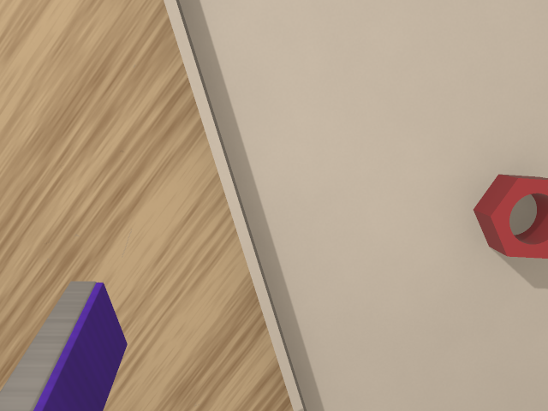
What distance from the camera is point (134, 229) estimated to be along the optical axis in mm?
163

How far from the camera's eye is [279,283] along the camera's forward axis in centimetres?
16.2

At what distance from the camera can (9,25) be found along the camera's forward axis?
153 mm

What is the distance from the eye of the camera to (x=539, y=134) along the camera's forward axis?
0.15m

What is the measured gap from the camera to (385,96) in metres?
0.15

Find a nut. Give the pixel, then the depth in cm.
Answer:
(545, 224), 15.2 cm

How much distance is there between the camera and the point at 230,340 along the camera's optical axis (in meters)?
0.17

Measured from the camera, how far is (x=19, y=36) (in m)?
0.15

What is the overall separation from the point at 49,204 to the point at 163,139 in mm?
44

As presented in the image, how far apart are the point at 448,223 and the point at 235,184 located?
75 mm

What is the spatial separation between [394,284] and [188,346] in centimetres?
7.7

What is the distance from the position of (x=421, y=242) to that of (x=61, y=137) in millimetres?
126

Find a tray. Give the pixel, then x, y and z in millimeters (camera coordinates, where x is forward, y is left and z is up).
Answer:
(402,170), at (156, -44, 12)

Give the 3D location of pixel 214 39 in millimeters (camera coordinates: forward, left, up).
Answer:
(150, 19, 53)

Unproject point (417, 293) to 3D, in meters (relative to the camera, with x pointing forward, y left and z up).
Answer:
(0.163, -0.051, -0.031)

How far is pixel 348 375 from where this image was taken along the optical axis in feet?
0.55
